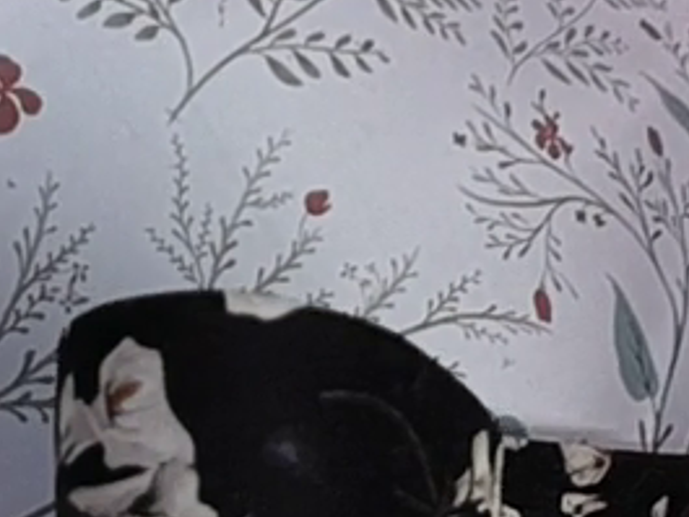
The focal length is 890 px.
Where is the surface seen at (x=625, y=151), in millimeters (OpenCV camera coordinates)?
(82, -31, 249)

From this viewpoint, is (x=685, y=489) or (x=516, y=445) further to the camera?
(x=685, y=489)

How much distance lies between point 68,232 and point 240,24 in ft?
0.223

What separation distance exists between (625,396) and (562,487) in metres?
0.040

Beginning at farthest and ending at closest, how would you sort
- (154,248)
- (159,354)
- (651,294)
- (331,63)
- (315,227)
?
1. (651,294)
2. (331,63)
3. (315,227)
4. (154,248)
5. (159,354)

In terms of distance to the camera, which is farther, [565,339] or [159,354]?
[565,339]

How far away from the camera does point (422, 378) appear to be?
0.086m

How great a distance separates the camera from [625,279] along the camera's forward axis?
0.227m

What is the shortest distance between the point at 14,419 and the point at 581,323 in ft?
0.444

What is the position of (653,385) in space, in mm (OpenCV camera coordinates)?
(80, 32, 218)

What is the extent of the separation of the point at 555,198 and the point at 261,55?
0.277 feet

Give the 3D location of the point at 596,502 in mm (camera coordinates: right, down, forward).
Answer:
(56, 53, 184)

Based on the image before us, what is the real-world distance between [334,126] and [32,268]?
7.7cm

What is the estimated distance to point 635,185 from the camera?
9.66 inches

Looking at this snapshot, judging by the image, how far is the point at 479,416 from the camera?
0.305ft

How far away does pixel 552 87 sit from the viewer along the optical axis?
0.243 m

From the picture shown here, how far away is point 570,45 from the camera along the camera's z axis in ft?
0.839

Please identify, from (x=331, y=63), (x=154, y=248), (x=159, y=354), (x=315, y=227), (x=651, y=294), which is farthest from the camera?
(x=651, y=294)

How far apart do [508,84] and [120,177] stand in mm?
115

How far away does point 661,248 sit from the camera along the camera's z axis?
0.789 feet

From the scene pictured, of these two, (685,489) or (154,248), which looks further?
(685,489)

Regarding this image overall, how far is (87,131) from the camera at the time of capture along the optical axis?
0.543ft

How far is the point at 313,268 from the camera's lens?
17.9 cm
